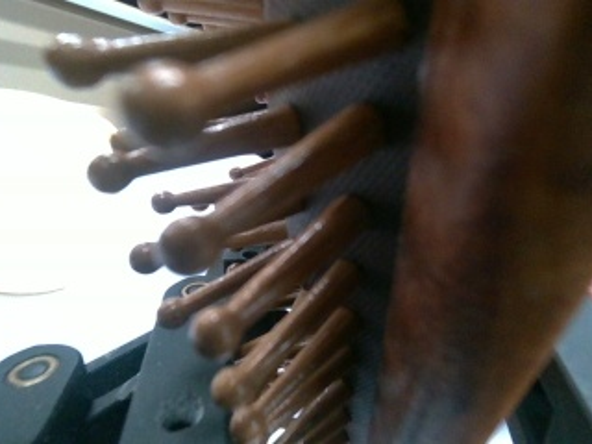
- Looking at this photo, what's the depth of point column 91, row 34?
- About 55.9 inches.
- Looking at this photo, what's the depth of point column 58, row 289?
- About 10.2 inches.
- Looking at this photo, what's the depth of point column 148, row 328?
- About 10.5 inches.
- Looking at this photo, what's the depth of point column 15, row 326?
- About 9.1 inches.
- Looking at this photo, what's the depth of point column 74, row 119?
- About 10.7 inches.
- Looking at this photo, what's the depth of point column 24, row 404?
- About 2.2 inches.
